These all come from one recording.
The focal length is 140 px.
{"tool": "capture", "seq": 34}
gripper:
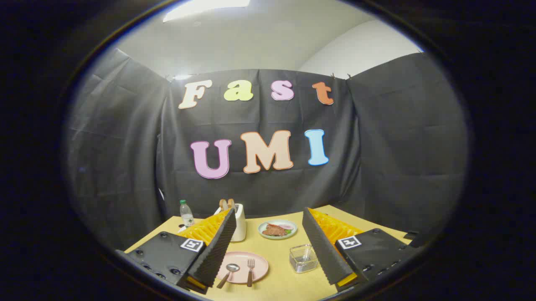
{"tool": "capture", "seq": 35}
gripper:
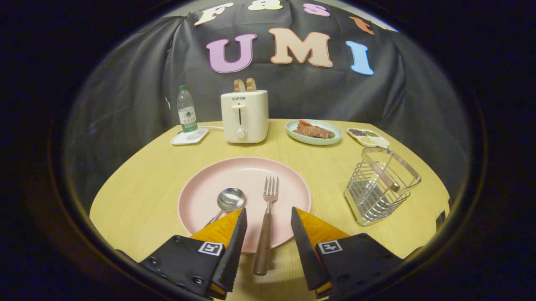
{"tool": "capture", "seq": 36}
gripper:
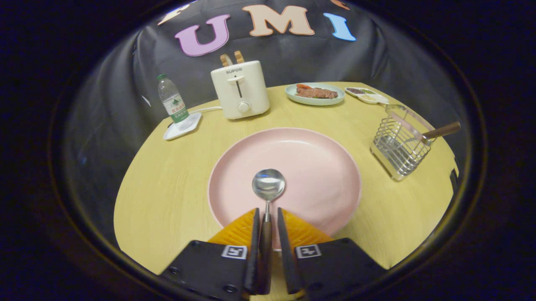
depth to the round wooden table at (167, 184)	22 centimetres
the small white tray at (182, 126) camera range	38 centimetres
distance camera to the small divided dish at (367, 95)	38 centimetres
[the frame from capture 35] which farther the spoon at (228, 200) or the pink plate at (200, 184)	the pink plate
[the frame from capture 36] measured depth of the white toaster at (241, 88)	28 centimetres
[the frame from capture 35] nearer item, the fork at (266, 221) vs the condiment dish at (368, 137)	the fork
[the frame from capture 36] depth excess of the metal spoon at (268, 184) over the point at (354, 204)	6 centimetres
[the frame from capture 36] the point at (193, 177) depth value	23 centimetres
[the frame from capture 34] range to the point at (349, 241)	6 centimetres
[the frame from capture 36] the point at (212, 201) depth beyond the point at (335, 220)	3 centimetres
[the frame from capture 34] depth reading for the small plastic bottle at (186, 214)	52 centimetres
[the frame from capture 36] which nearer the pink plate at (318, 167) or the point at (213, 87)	the pink plate at (318, 167)
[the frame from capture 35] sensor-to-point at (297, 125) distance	52 centimetres
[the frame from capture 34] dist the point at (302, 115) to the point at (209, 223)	109 centimetres
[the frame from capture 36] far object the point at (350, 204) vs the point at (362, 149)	the point at (362, 149)
